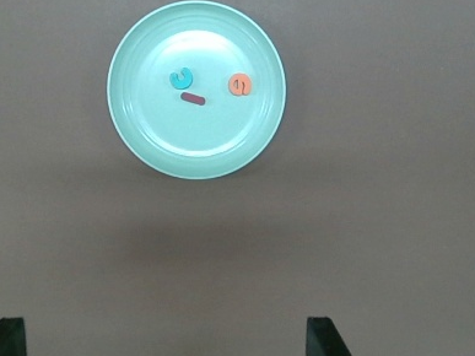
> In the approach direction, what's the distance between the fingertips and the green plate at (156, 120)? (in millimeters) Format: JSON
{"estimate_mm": 398}
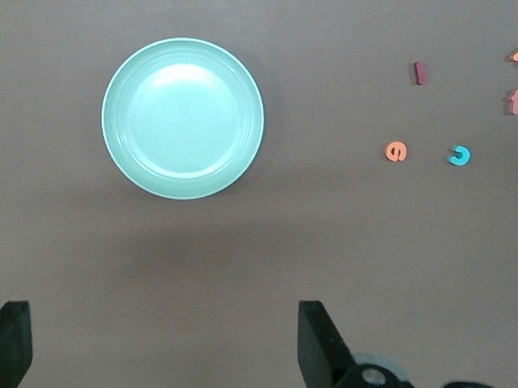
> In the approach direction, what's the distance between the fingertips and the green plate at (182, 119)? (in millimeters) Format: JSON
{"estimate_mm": 417}
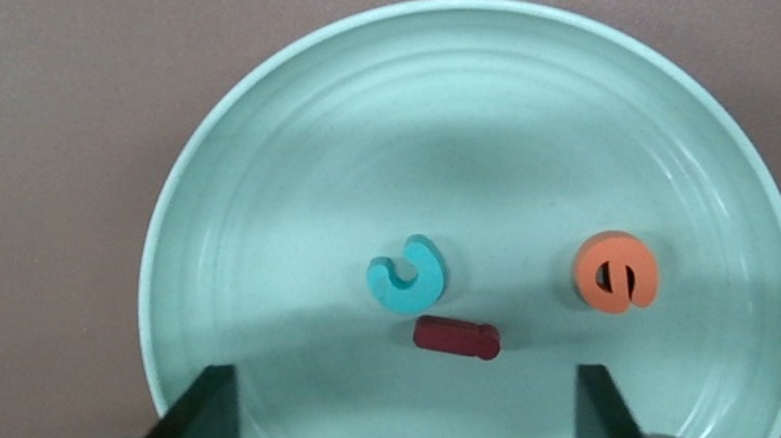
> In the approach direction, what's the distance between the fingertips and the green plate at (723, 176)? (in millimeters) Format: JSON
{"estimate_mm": 18}
